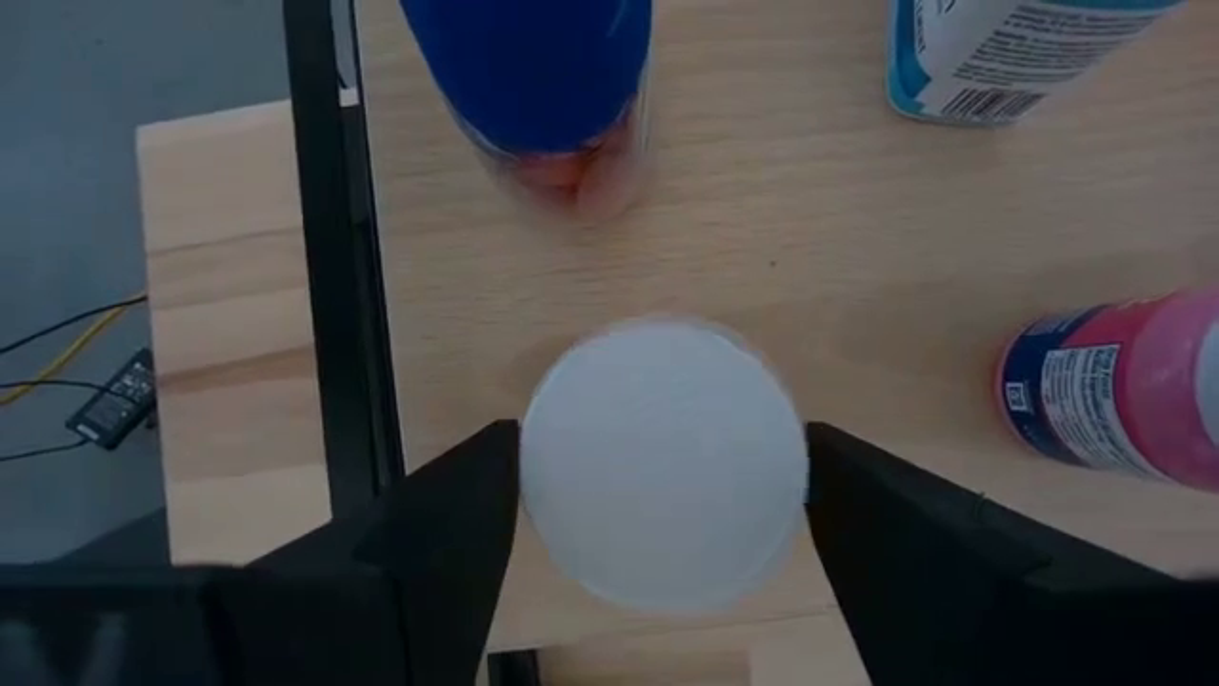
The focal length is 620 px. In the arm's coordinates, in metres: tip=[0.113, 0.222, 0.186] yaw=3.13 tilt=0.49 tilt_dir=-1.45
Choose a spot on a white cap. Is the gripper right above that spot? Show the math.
White cap: pixel (661, 435)
Going straight down, the gripper lands at: (670, 456)
Gap right in the picture ≈ -0.002 m
Gap up in the picture ≈ 0.004 m
Picture right, in the arm's axes = (cos(yaw), sin(yaw)) = (cos(3.13), sin(3.13)) = (-1.000, 0.012)
Picture up, in the arm's axes = (-sin(yaw), cos(yaw)) = (-0.012, -1.000)
Move = gap right × picture right + gap up × picture up = -0.002 × (-1.000, 0.012) + 0.004 × (-0.012, -1.000) = (0.002, -0.004) m
Target = tip + move = (0.113, 0.222) + (0.002, -0.004) = (0.115, 0.218) m
Length of the move = √(0.002² + (-0.004)²) = 0.004 m
Lined up (within 0.02 m)? 0.004 < 0.02, so yes
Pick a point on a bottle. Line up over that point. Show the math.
Bottle: pixel (536, 60)
Going straight down, the gripper lands at: (670, 456)
Gap right in the picture ≈ -0.019 m
Gap up in the picture ≈ 0.056 m
Picture right, in the arm's axes = (cos(yaw), sin(yaw)) = (cos(3.13), sin(3.13)) = (-1.000, 0.012)
Picture up, in the arm's axes = (-sin(yaw), cos(yaw)) = (-0.012, -1.000)
Move = gap right × picture right + gap up × picture up = -0.019 × (-1.000, 0.012) + 0.056 × (-0.012, -1.000) = (0.018, -0.056) m
Target = tip + move = (0.113, 0.222) + (0.018, -0.056) = (0.131, 0.166) m
Length of the move = √(0.018² + (-0.056)²) = 0.059 m
Lined up before moving (within 0.02 m)? 0.059 ≥ 0.02, so no
